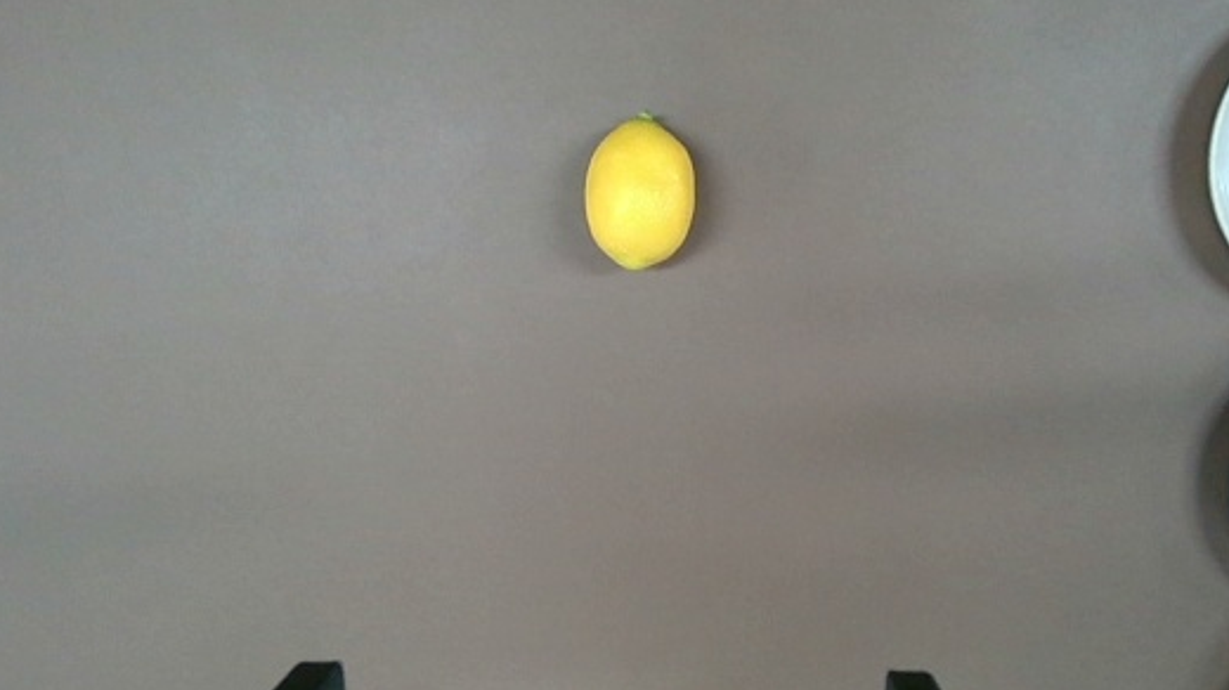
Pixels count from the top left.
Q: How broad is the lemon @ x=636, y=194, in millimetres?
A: 62 millimetres
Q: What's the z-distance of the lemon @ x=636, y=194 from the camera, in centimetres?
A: 51.7 centimetres
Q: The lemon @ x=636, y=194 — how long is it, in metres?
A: 0.088 metres
